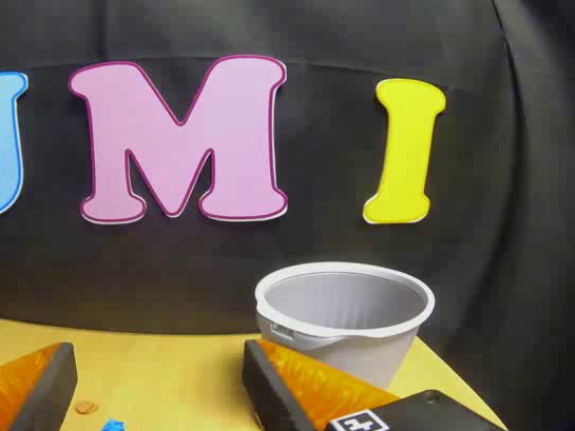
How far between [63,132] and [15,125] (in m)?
0.095

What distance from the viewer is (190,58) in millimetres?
473

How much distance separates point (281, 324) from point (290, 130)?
1.203 ft

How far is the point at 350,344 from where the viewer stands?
1.004 feet

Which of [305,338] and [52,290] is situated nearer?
[305,338]

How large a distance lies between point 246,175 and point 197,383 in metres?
0.421

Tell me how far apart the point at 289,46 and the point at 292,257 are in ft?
1.417

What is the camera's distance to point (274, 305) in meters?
0.439

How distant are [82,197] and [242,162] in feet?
0.943

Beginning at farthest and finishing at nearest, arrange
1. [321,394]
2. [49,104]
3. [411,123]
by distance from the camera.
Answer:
1. [411,123]
2. [49,104]
3. [321,394]

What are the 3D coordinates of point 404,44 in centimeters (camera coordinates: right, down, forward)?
(26.4, -35.1, 55.5)

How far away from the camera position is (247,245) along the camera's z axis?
621 mm

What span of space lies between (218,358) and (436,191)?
1.894 ft

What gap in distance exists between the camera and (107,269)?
0.565 metres

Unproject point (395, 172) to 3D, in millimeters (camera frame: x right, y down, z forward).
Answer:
(213, -87, 627)

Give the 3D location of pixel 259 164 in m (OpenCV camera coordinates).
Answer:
(-0.046, -0.096, 0.565)

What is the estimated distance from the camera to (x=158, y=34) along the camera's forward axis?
44.5 centimetres

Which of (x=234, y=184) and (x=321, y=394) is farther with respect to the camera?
(x=234, y=184)

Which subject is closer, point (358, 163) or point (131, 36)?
point (131, 36)

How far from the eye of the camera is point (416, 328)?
324 mm

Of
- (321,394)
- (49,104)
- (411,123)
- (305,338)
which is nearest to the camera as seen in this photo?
(321,394)

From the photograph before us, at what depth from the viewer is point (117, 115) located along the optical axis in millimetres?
467

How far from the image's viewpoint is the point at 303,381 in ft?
0.381
